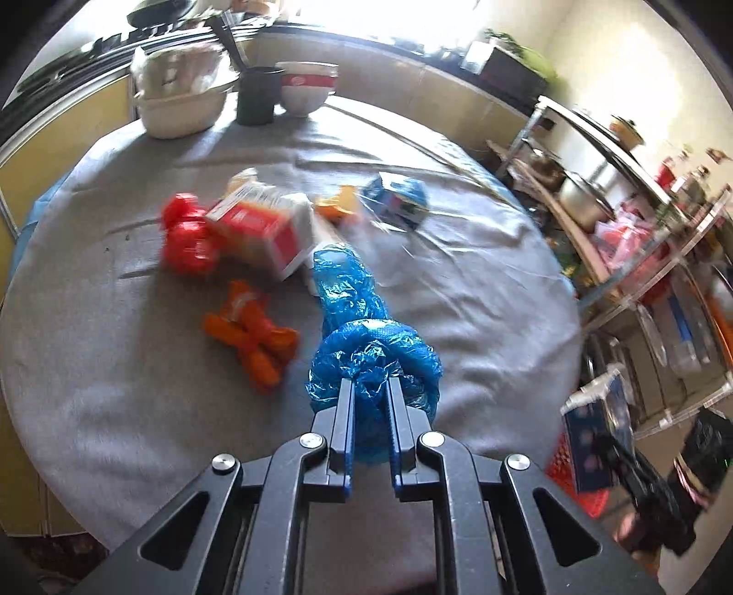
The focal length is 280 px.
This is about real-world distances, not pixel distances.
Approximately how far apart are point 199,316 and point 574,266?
0.97 meters

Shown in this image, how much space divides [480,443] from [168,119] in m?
0.57

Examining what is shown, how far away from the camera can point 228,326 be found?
17.4 cm

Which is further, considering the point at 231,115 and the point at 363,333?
the point at 231,115

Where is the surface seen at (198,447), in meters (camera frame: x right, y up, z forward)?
(-0.109, -0.087, 0.145)

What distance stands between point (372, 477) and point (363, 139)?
1.631 ft

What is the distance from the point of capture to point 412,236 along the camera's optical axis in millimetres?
314

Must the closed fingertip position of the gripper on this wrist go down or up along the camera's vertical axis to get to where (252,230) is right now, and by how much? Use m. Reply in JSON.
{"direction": "up", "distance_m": 0.091}

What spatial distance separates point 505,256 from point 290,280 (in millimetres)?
298

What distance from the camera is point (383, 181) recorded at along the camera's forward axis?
0.29m

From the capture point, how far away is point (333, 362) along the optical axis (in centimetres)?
11.8

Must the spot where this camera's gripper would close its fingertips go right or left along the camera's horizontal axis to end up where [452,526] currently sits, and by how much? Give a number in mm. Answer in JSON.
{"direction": "right", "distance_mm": 18}

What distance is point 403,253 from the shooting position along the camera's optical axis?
0.29 metres

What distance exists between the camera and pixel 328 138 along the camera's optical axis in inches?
15.67

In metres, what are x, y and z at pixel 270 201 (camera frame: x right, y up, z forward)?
(-0.070, 0.083, 0.186)

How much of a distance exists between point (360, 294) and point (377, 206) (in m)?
0.18

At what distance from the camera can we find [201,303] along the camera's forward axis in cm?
19.7

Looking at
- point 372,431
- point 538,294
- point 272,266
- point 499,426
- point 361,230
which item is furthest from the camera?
point 538,294

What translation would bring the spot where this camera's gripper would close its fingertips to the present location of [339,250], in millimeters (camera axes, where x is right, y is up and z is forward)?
(-16, 74, 37)

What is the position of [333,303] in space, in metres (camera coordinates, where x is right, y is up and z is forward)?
(-0.017, 0.006, 0.144)

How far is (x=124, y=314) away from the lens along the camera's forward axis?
167 millimetres

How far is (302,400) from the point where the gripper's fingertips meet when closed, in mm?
75

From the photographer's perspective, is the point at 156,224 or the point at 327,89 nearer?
the point at 156,224

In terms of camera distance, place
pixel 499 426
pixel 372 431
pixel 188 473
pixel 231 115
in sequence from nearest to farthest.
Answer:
pixel 372 431 < pixel 188 473 < pixel 499 426 < pixel 231 115

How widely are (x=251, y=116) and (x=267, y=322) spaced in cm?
40.7

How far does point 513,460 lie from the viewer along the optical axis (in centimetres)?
6.3

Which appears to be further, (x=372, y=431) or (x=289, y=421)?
(x=289, y=421)
